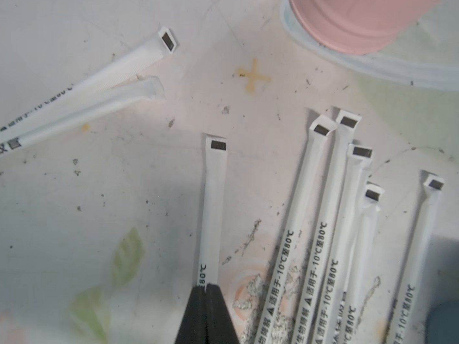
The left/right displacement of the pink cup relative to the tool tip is 8 cm to the right.
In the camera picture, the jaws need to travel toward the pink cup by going up.
